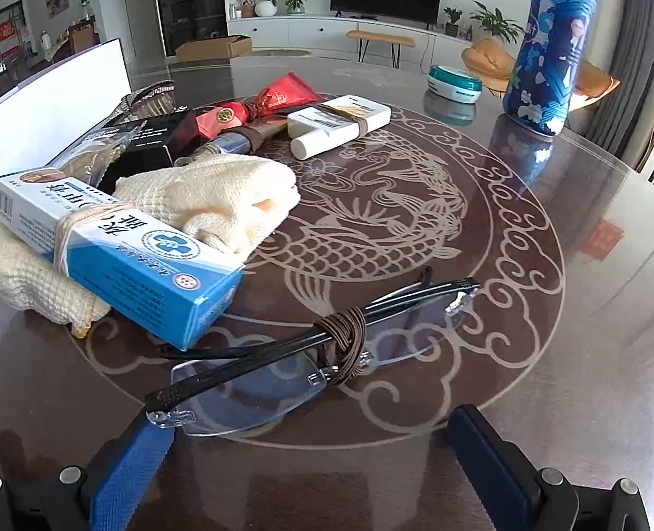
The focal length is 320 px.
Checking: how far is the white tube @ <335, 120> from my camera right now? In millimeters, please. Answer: 236 mm
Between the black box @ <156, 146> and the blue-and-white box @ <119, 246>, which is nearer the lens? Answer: the blue-and-white box
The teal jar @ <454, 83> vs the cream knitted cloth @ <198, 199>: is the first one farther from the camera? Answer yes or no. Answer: yes
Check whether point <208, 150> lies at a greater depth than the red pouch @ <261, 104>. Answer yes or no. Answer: no
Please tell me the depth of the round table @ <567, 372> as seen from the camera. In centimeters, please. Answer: 12.2 cm
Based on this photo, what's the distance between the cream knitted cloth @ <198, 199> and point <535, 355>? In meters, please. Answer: 0.169 m
